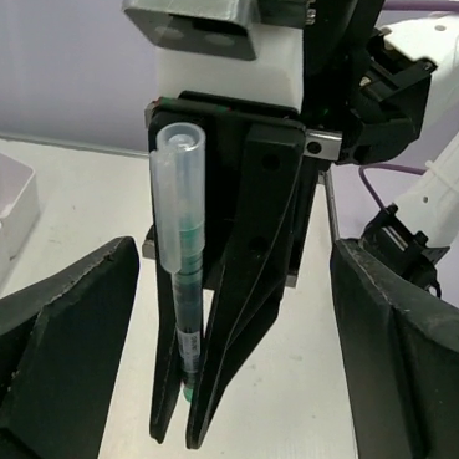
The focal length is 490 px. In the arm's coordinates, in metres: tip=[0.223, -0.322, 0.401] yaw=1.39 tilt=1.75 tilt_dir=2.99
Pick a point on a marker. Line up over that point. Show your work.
Marker: at (179, 156)
Spot straight below the gripper: (214, 342)
Offset right in the image ≈ -0.018 m
Offset up in the image ≈ -0.009 m (measured in the arm's xy plane; from this camera angle, the point appears above the landing spot)
Image right, in the arm's axes = (cos(yaw), sin(yaw)) = (cos(1.39), sin(1.39)) = (0.180, 0.984)
Image up, in the arm's axes = (-sin(yaw), cos(yaw)) = (-0.984, 0.180)
Move = offset right * image right + offset up * image up = -0.018 * (0.180, 0.984) + (-0.009) * (-0.984, 0.180) = (0.006, -0.019) m
Target = tip + move = (0.223, -0.322) + (0.006, -0.019) = (0.229, -0.341) m
Distance to move = sqrt(0.006^2 + (-0.019)^2) = 0.01992 m
Already lined up (within 0.02 m)? 0.01992 < 0.02, so yes
